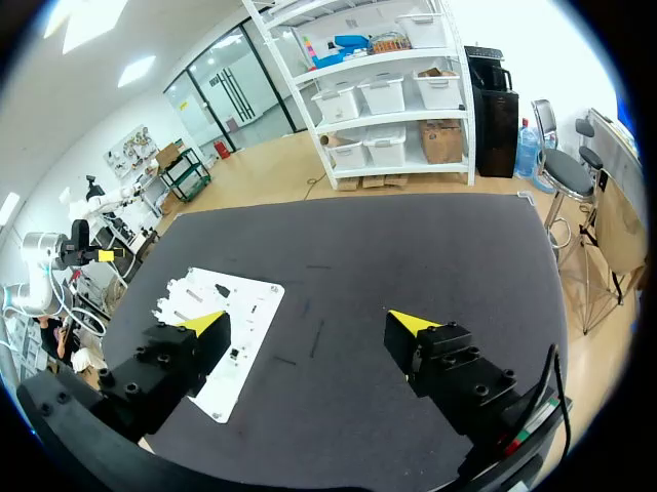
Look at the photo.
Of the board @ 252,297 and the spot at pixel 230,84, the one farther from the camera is the spot at pixel 230,84.
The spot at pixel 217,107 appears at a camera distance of 2.87 m.
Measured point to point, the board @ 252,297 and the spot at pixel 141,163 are 4.06 m apart.
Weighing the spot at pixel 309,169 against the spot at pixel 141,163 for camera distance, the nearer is the spot at pixel 309,169.
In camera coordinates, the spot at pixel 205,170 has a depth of 3.10 m.
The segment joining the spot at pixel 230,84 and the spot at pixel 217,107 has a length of 0.51 m.
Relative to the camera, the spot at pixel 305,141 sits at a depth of 2.60 m.
